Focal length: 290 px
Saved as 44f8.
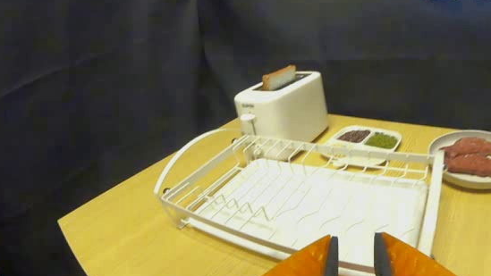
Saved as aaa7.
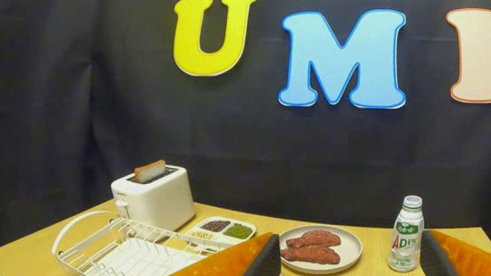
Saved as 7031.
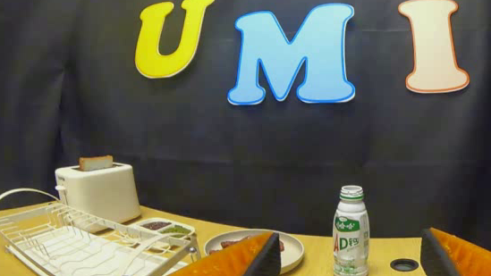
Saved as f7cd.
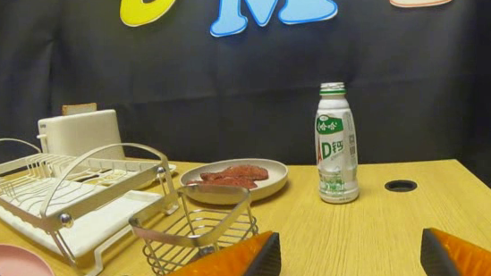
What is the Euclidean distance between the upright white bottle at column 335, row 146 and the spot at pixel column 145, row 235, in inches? 10.9 inches
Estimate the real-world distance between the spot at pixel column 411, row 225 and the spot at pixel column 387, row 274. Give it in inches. 4.0 inches
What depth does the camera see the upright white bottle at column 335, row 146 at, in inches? 14.7 inches
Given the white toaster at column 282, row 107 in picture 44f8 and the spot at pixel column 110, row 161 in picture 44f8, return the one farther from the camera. the spot at pixel column 110, row 161 in picture 44f8
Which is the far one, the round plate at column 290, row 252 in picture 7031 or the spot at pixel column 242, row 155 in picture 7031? the spot at pixel column 242, row 155 in picture 7031
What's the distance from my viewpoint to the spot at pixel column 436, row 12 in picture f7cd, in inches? 19.1 inches
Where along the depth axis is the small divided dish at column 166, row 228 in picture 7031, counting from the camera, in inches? 26.1 inches
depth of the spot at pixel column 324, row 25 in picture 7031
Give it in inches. 26.0 inches
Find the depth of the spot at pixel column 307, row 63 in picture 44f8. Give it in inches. 31.4 inches
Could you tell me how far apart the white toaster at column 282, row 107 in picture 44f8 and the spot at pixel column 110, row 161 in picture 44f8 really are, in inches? 25.1 inches
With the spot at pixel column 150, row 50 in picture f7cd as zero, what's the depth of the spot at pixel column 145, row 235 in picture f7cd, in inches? -24.1 inches
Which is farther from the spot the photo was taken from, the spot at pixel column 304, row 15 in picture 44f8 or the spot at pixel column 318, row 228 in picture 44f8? the spot at pixel column 304, row 15 in picture 44f8
